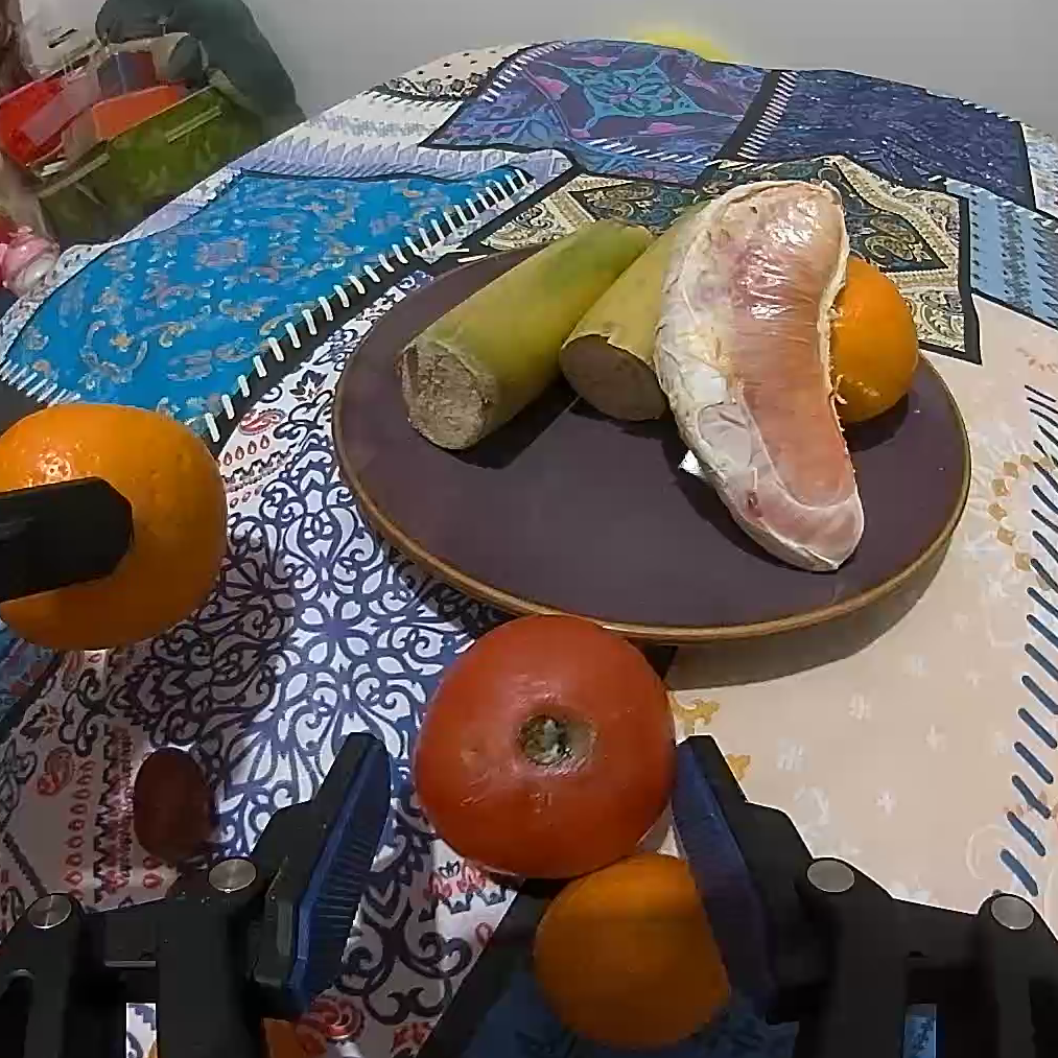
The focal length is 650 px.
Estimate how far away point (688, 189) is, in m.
0.31
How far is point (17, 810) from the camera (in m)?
0.14
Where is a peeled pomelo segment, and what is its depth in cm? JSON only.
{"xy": [755, 277], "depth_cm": 14.3}
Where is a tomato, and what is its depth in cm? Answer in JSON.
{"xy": [546, 730], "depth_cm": 9.8}
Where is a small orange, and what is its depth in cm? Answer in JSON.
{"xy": [628, 965], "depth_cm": 9.2}
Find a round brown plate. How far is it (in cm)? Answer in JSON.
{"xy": [575, 513], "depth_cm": 17.0}
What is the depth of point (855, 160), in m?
0.29
